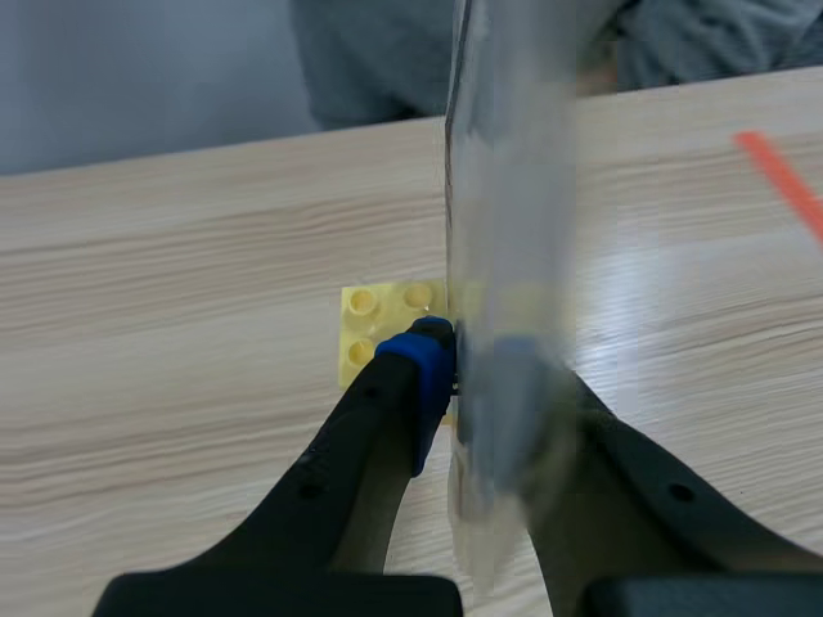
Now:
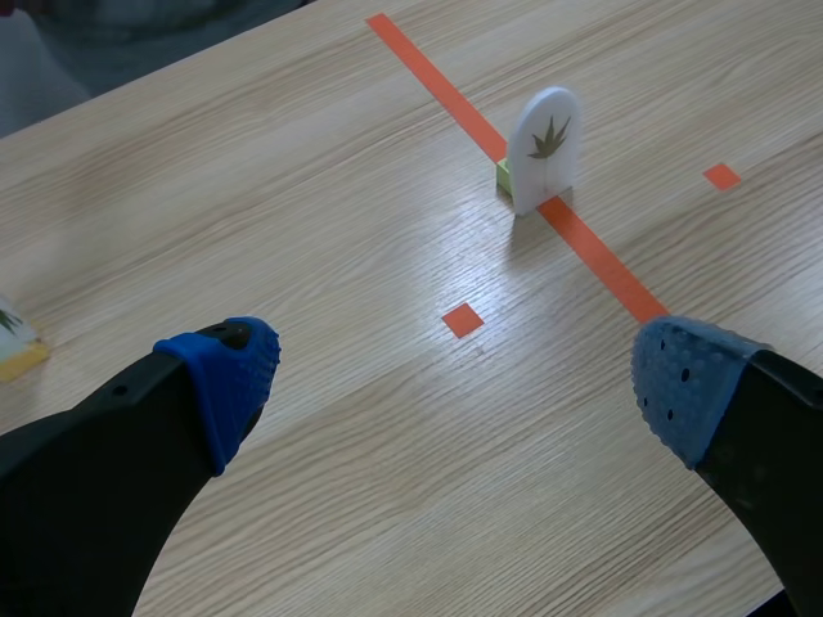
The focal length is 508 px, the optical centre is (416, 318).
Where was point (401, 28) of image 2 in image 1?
[789, 166]
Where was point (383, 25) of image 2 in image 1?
[757, 149]
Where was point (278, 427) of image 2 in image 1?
out of view
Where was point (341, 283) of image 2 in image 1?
hidden
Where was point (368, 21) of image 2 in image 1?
[734, 138]
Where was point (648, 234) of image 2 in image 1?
out of view
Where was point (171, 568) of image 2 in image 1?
out of view
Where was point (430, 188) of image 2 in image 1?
out of view
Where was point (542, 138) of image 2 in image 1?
out of view
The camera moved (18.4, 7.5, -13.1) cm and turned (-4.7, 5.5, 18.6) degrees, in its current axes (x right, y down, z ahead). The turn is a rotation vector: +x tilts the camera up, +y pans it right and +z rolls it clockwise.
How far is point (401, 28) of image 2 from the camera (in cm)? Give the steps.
In image 1: (789, 166)
Lens distortion: small
Corrected for the turn = (789, 166) rotated by (4.7, -5.5, -18.6) degrees = (660, 28)
Disparity in x = 660 - 401 = 259 px
Pixels from centre = 660 - 416 = 244 px
Depth = (focal length * move right - pixels from centre * move ahead) / disparity = (508 * 18.4 - 244 * (-13.1)) / 259 = (9347.2 - (-3196.4)) / 259 = 12543.6 / 259 = 48.4 cm
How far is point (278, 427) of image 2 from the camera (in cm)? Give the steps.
In image 1: out of view, so can't triangulate
Depth by eye: about 31.4 cm
